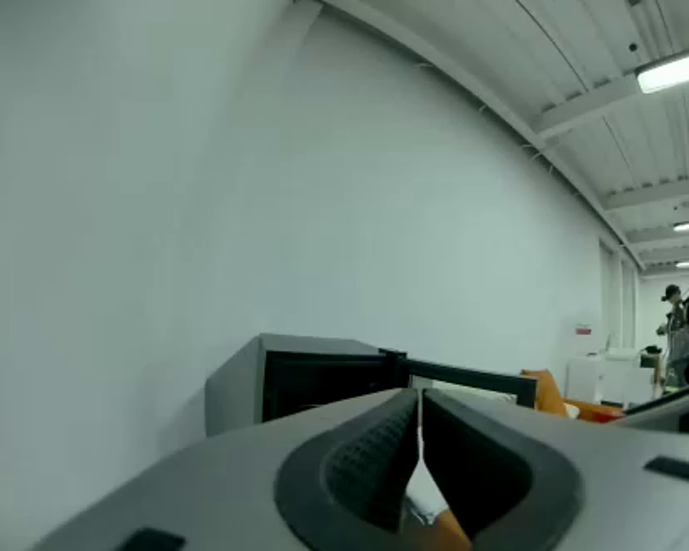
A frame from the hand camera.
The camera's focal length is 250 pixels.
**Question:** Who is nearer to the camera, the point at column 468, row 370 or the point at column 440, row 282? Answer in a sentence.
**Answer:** The point at column 468, row 370 is nearer the lens.

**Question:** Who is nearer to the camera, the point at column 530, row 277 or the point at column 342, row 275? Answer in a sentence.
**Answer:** The point at column 342, row 275 is nearer the lens.

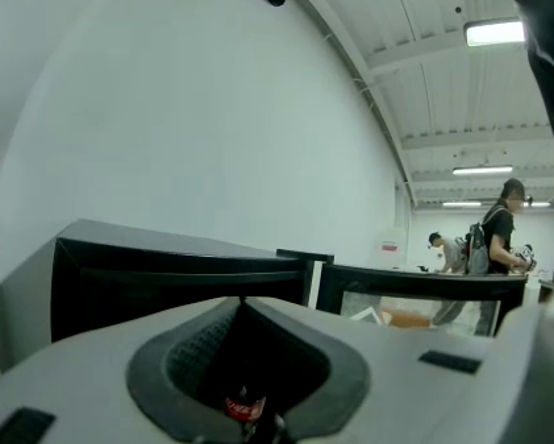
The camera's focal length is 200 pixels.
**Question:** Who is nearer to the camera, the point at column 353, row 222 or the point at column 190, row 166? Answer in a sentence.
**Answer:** The point at column 190, row 166 is nearer the lens.

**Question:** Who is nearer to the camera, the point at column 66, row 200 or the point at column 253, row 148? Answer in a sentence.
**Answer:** The point at column 66, row 200 is nearer the lens.

